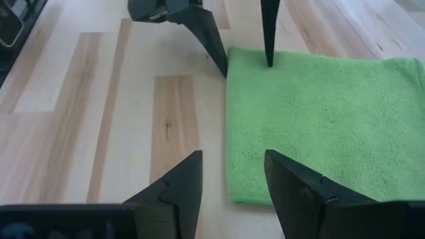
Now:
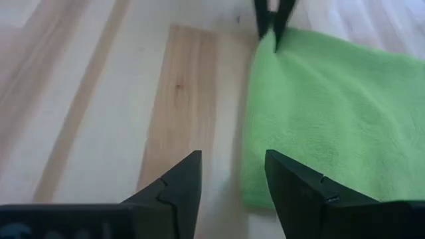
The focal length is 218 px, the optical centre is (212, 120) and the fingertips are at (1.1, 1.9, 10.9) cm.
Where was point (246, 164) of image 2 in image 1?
[229, 175]
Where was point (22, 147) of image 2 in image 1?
[70, 189]
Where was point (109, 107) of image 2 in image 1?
[120, 152]
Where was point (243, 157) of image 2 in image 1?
[225, 169]
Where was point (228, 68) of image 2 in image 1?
[205, 102]
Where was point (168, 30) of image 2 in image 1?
[153, 82]
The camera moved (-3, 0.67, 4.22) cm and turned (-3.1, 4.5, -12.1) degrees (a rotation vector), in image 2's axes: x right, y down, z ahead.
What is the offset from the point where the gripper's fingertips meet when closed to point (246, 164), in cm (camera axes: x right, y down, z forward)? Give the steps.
Same point in image 1: (229, 175)
Lens distortion: small
With the camera's turn undone = (229, 175) rotated by (3.1, -4.5, 12.1) degrees = (201, 163)
Shift in x = 201 - 246 = -45 px
Pixels from centre = 201 - 212 = -11 px
Depth = (focal length * move right - pixels from centre * move ahead) / shift = (218 * (-3) - (-11) * 4.22) / (-45) = (-654 - (-46.42)) / (-45) = -607.58 / (-45) = 13.5 cm
Right of the camera = (x - centre x) * depth / focal length = (246 - 212) * 13.5 / 218 = 2.1 cm
Down from the camera = (y - centre y) * depth / focal length = (164 - 120) * 13.5 / 218 = 2.7 cm
Offset = (right, down, depth) - fingertips = (2.1, 2.7, 13.5) - (1.1, 1.9, 10.9) = (1.0, 0.8, 2.6) cm
If I closed now, would that point be between the fingertips? no
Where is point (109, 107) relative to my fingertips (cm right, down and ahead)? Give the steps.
Same point in image 1: (120, 152)
Lens distortion: small
With the camera's turn undone = (120, 152) rotated by (3.1, -4.5, 12.1) degrees = (96, 119)
Shift in x = 96 - 109 = -13 px
Pixels from centre = 96 - 212 = -116 px
Depth = (focal length * move right - pixels from centre * move ahead) / shift = (218 * (-3) - (-116) * 4.22) / (-13) = (-654 - (-489.52)) / (-13) = -164.48 / (-13) = 12.7 cm
Right of the camera = (x - centre x) * depth / focal length = (109 - 212) * 12.7 / 218 = -6.0 cm
Down from the camera = (y - centre y) * depth / focal length = (107 - 120) * 12.7 / 218 = -0.8 cm
Offset = (right, down, depth) - fingertips = (-6.0, -0.8, 12.7) - (1.1, 1.9, 10.9) = (-7.1, -2.7, 1.8) cm
If I closed now, would that point be between the fingertips? no
